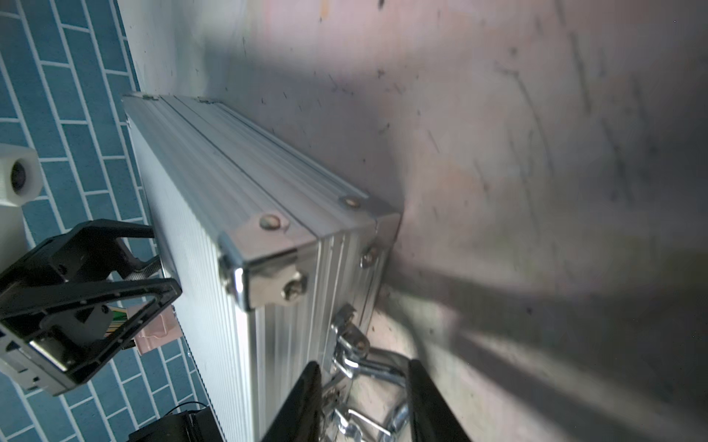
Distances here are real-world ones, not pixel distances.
the spot at [333, 225] distance from the spot at [92, 139] = 650 mm.
more remote of the spot at [240, 55] and the spot at [92, 139] = The spot at [92, 139].
direct distance the spot at [240, 55]–the spot at [60, 65] = 538 mm.
depth reading for the spot at [416, 55] = 81 mm.
Euclidean distance the spot at [416, 55] to the spot at [136, 87] = 658 mm.
the spot at [136, 87] depth (from camera) = 503 mm.
the spot at [60, 65] depth beyond the spot at [333, 225] = 351 mm.
